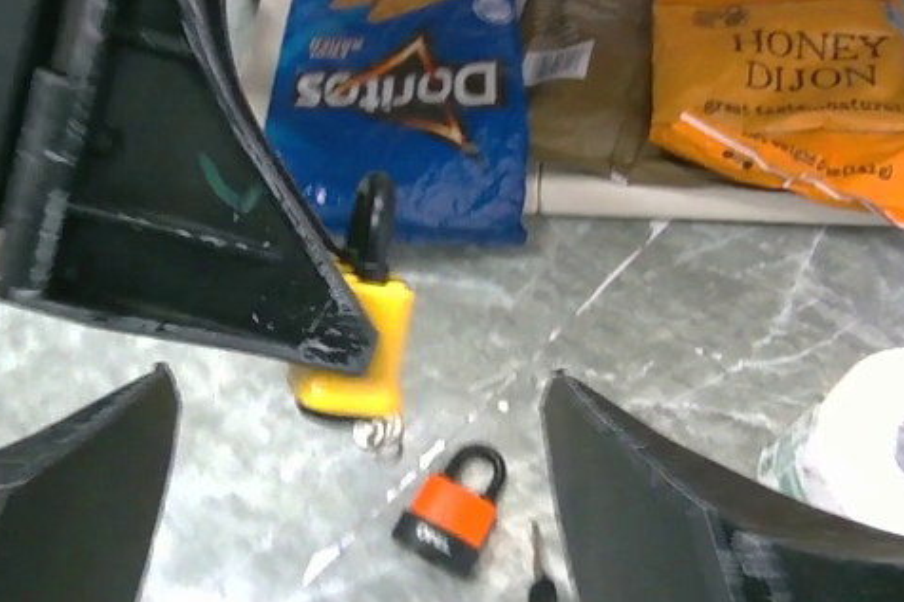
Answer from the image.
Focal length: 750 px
**Question:** Lateral shift needed to align the end effector with the paper roll at (x=884, y=454)? Write numbers in words.
**Answer:** nine inches to the right

**Question:** Work out how far the padlock at (x=449, y=525) is from the camera's viewpoint. Write numbers in words.
**Answer:** sixteen inches

**Question:** In the approach direction, what's the distance between the fingertips and the paper roll at (x=884, y=454)? Write numbers in words.
**Answer:** three inches

